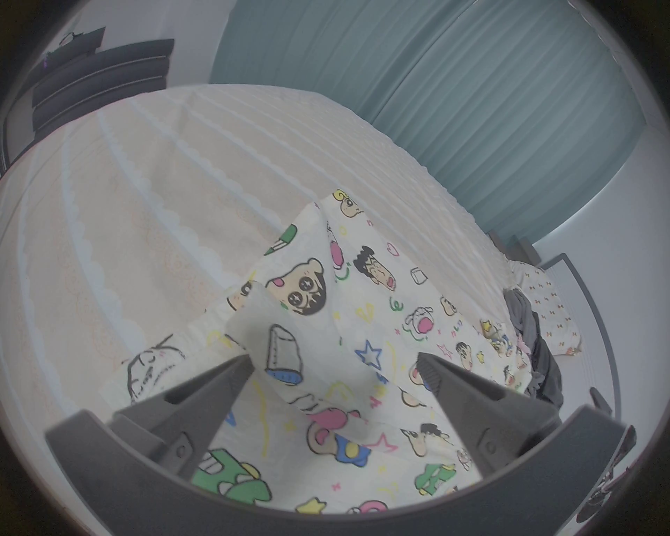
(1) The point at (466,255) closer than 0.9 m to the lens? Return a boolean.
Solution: true
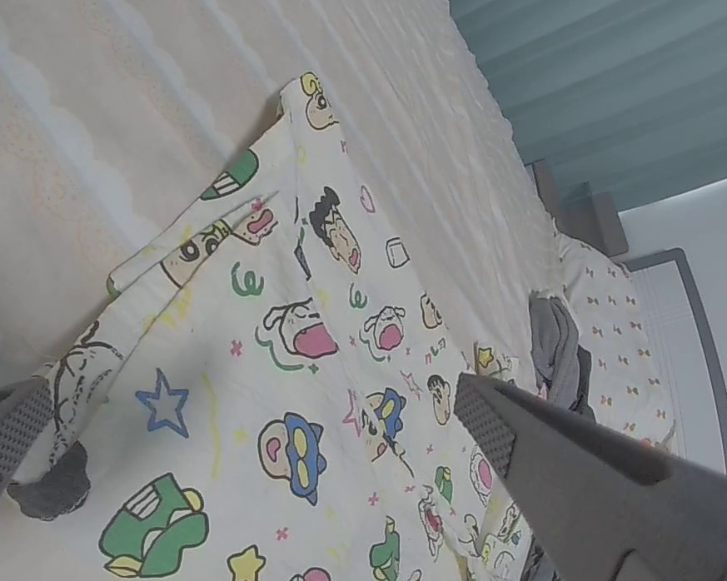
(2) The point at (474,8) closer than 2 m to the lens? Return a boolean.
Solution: true
